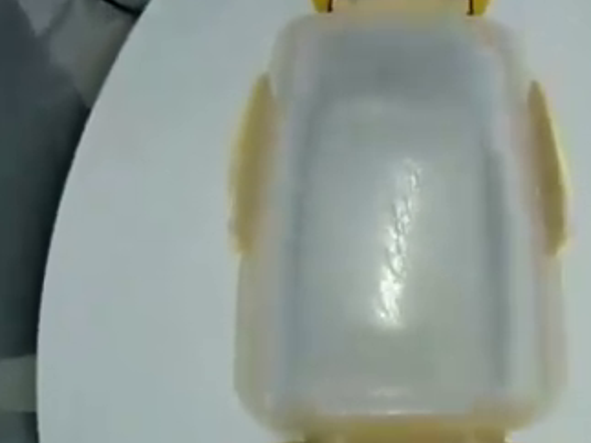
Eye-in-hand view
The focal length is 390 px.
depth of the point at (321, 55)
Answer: It's 23.9 cm away.
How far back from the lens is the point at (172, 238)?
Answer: I'd say 21.8 cm.
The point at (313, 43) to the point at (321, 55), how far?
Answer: Estimated: 1.4 cm.
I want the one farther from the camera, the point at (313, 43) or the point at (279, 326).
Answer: The point at (313, 43), I'd say.
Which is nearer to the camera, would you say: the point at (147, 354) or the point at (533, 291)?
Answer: The point at (533, 291), by the look of it.
